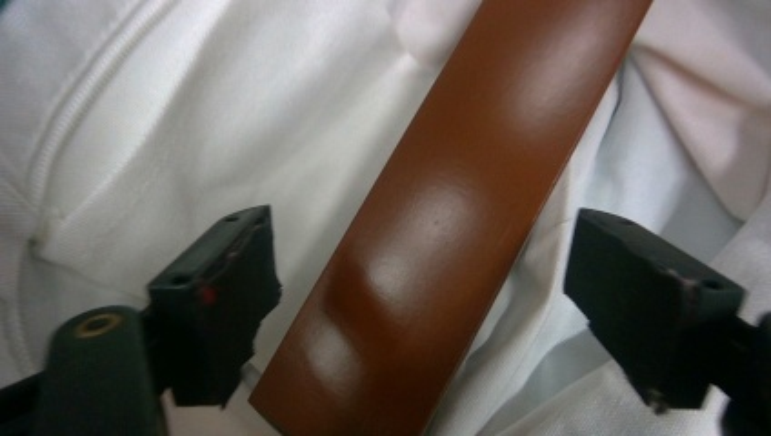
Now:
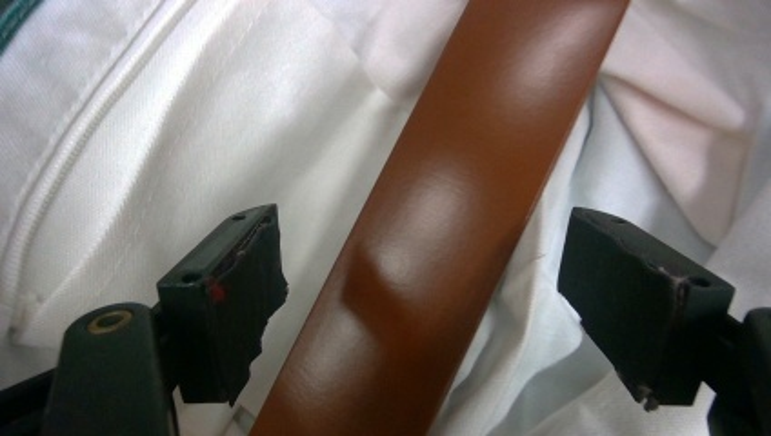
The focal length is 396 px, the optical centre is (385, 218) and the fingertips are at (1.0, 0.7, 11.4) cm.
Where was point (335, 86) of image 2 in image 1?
[366, 43]
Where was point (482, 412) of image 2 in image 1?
[498, 381]
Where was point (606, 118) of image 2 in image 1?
[635, 92]
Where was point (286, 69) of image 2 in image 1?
[321, 18]
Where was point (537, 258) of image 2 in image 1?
[563, 222]
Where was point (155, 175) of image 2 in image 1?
[186, 104]
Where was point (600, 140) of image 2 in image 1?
[629, 113]
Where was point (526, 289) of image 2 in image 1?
[551, 253]
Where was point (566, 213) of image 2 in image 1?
[590, 185]
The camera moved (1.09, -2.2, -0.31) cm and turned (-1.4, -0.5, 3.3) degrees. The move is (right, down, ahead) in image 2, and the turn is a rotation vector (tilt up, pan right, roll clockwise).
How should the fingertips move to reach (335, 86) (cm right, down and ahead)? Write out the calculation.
Same point in image 1: (366, 43)
Lens distortion: small
Corrected for the turn = (366, 43) rotated by (1.4, 0.5, -3.3) degrees = (359, 33)
Shift in y = 33 - 86 = -53 px
Pixels from centre = 33 - 218 = -185 px
Depth = (focal length × move down - pixels from centre × move ahead) / shift = (396 × (-2.2) - (-185) × (-0.31)) / (-53) = (-871.2 - 57.35) / (-53) = -928.55 / (-53) = 17.5 cm
Right of the camera = (x - centre x) × depth / focal length = (335 - 385) × 17.5 / 396 = -2.2 cm
Down from the camera = (y - centre y) × depth / focal length = (86 - 218) × 17.5 / 396 = -5.8 cm
From the fingertips = (right, down, depth) - fingertips = (-2.2, -5.8, 17.5) - (1.0, 0.7, 11.4) = (-3.2, -6.5, 6.1) cm
Would closing now pinch that exact spot? no
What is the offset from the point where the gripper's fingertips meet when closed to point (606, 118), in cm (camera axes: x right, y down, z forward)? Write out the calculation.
Same point in image 1: (635, 92)
Lens distortion: small
Corrected for the turn = (635, 92) rotated by (1.4, 0.5, -3.3) degrees = (634, 66)
Shift in y = 66 - 118 = -52 px
Pixels from centre = 66 - 218 = -152 px
Depth = (focal length × move down - pixels from centre × move ahead) / shift = (396 × (-2.2) - (-152) × (-0.31)) / (-52) = (-871.2 - 47.12) / (-52) = -918.32 / (-52) = 17.7 cm
Right of the camera = (x - centre x) × depth / focal length = (606 - 385) × 17.7 / 396 = 9.9 cm
Down from the camera = (y - centre y) × depth / focal length = (118 - 218) × 17.7 / 396 = -4.5 cm
From the fingertips = (right, down, depth) - fingertips = (9.9, -4.5, 17.7) - (1.0, 0.7, 11.4) = (8.9, -5.2, 6.3) cm
Would closing now pinch that exact spot? no
